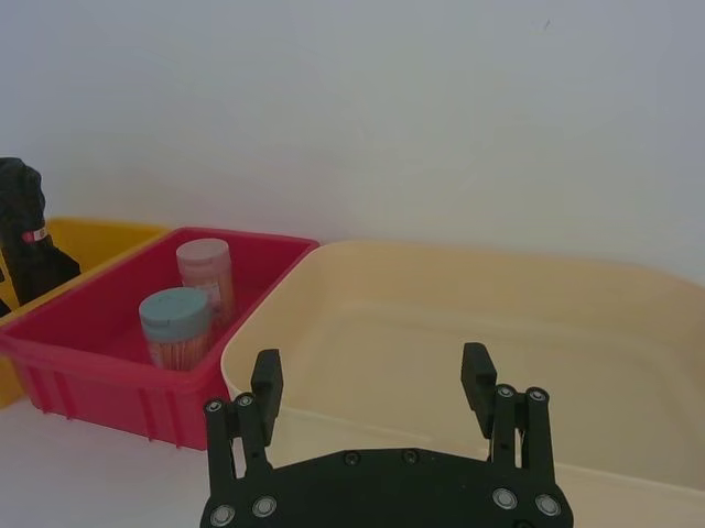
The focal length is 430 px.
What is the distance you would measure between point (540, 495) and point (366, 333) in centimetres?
33.8

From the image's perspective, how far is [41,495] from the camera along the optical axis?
11.13 inches

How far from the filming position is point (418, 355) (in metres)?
0.41

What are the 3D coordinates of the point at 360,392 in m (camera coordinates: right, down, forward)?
(0.005, 0.108, 0.366)

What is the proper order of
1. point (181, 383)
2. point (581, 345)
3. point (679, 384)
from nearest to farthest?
point (181, 383) < point (679, 384) < point (581, 345)

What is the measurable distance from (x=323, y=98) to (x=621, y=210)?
0.971 ft

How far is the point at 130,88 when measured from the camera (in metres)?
0.47

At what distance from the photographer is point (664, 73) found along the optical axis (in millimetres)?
336

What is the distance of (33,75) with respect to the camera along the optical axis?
49.2 centimetres

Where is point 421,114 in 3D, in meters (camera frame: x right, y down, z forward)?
(0.062, -0.139, 0.403)

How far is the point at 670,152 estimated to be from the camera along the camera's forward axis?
358 millimetres

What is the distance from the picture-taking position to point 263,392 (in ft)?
0.51

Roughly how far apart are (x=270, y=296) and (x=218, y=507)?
25.2 centimetres

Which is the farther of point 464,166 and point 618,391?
point 464,166

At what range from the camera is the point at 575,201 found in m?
0.40

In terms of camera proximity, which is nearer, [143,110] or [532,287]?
[532,287]

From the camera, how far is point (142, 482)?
29.2 centimetres

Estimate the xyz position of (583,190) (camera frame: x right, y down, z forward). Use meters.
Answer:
(0.207, -0.067, 0.390)

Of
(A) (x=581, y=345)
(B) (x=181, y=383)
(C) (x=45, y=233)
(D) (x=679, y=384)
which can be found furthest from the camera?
(C) (x=45, y=233)

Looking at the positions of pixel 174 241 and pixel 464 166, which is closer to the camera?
pixel 464 166

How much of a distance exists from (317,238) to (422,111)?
175mm

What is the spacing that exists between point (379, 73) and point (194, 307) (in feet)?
0.86

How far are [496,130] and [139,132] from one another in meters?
0.39
